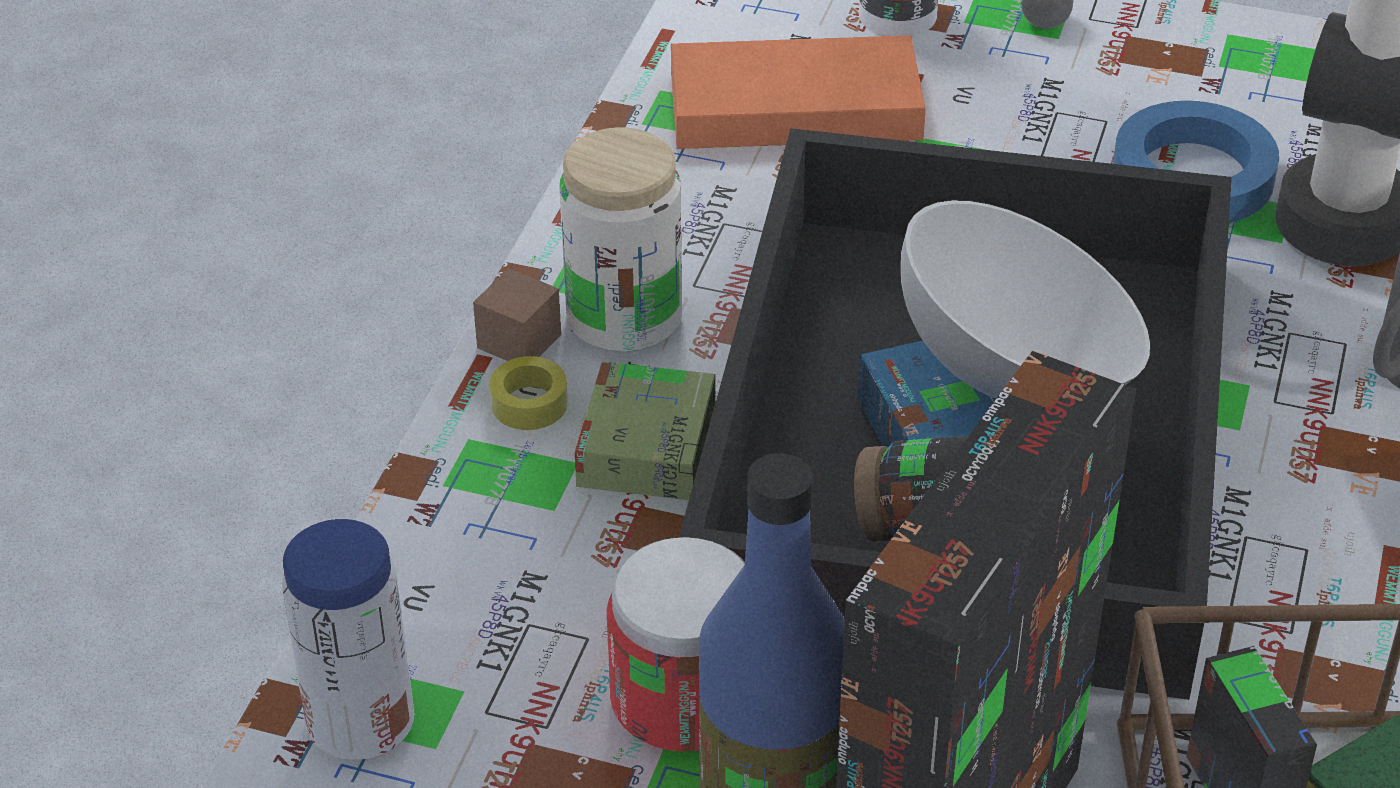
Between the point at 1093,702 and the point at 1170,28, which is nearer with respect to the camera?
the point at 1093,702

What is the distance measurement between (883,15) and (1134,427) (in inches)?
18.31

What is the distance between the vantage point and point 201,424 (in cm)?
266.4

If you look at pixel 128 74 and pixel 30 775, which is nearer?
pixel 30 775

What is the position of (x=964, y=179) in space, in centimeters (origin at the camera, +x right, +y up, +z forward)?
(18.1, 14.6, 171.0)

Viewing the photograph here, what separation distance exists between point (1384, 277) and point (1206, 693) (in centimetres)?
47.2

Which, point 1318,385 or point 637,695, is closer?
point 637,695

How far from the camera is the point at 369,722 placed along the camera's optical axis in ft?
4.558

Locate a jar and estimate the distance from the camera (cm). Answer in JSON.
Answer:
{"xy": [348, 638], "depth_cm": 134.0}

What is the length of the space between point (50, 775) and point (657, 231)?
3.364 feet

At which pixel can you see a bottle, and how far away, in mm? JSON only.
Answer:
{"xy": [772, 649], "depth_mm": 1195}

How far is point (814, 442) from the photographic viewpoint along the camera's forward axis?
1599mm

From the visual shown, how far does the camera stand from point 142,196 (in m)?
2.951

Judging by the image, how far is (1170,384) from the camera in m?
1.638

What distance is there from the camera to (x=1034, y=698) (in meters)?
1.252

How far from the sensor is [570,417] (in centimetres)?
162.2

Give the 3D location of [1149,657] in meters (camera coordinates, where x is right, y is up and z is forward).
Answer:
(0.240, -0.141, 1.336)

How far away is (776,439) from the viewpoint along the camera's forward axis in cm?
160.1

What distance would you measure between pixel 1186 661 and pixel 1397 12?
47.9 cm
